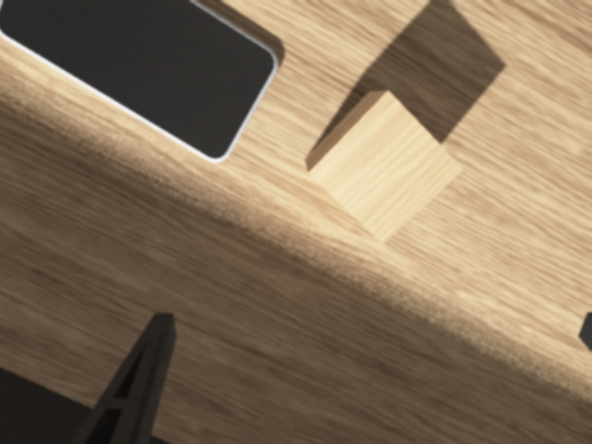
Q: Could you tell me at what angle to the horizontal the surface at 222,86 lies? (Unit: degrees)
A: 0
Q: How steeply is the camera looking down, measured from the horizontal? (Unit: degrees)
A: 76
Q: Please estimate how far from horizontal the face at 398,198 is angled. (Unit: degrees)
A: 0
